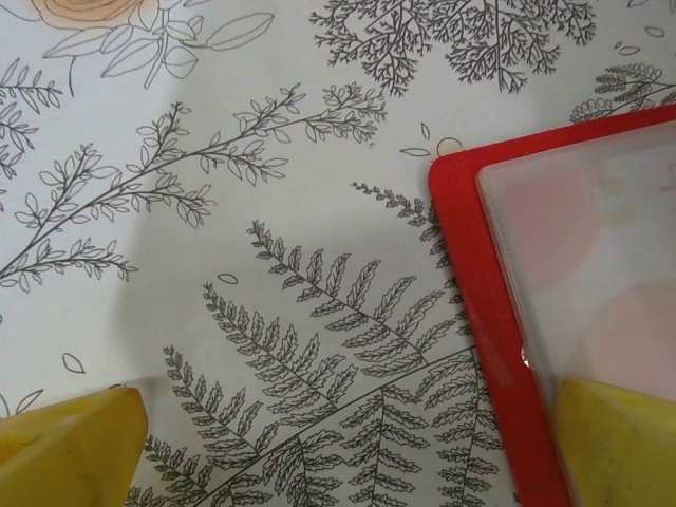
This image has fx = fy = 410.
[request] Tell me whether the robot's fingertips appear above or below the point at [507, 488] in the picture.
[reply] above
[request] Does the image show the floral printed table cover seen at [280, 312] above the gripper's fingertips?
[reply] yep
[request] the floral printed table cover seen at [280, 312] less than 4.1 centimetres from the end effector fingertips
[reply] yep
